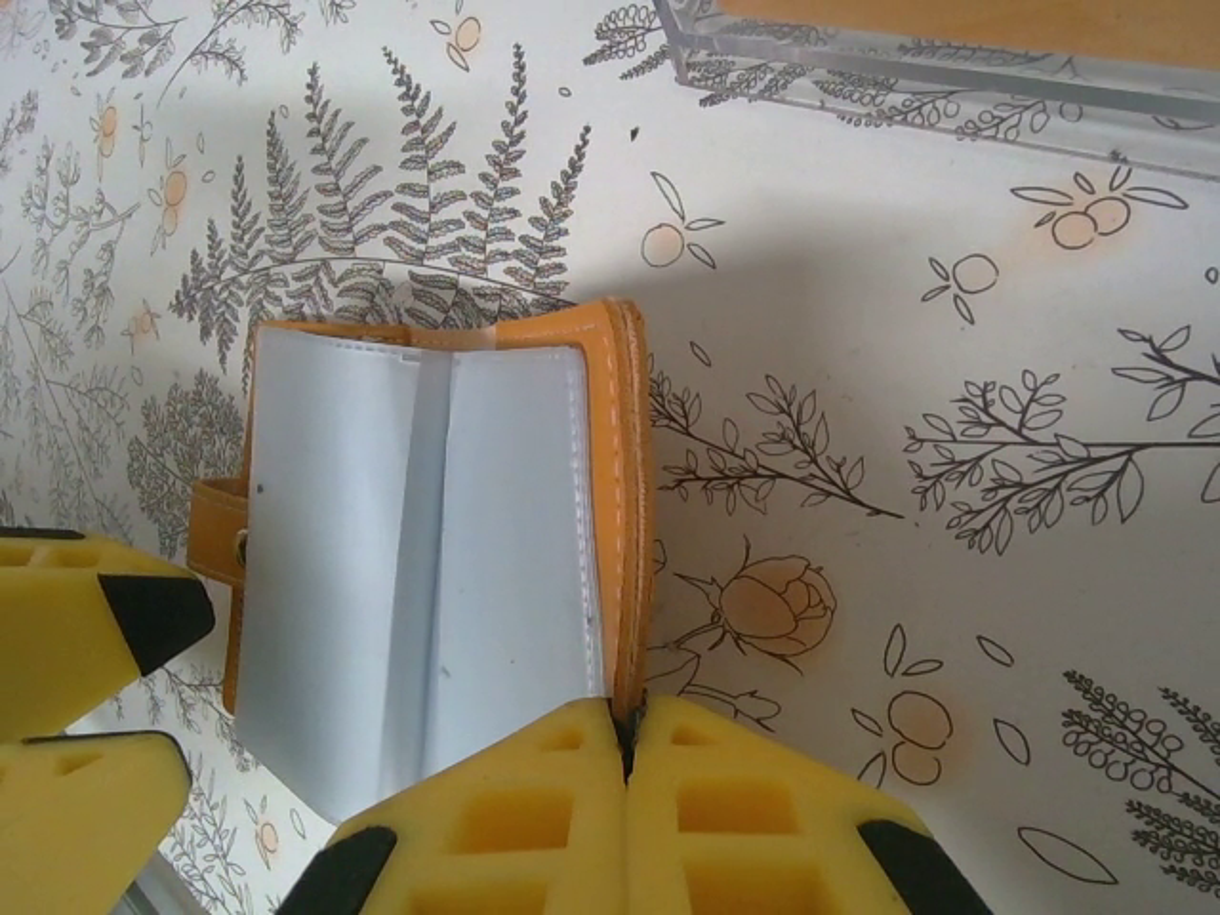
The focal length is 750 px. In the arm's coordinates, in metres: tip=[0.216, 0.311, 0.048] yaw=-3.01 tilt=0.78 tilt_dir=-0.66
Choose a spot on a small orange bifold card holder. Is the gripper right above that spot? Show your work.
Small orange bifold card holder: pixel (429, 534)
Where the gripper would land: (743, 687)
Error right in the image ≈ -0.050 m
Error up in the image ≈ 0.026 m
Image right, in the arm's axes = (cos(yaw), sin(yaw)) = (cos(-3.01), sin(-3.01)) = (-0.991, -0.131)
Image up, in the arm's axes = (-sin(yaw), cos(yaw)) = (0.131, -0.991)
Move = error right × image right + error up × image up = -0.050 × (-0.991, -0.131) + 0.026 × (0.131, -0.991) = (0.053, -0.019) m
Target = tip + move = (0.216, 0.311) + (0.053, -0.019) = (0.269, 0.292) m
Length of the move = √(0.053² + (-0.019)²) = 0.056 m
Lined up (within 0.02 m)? 0.056 ≥ 0.02, so no
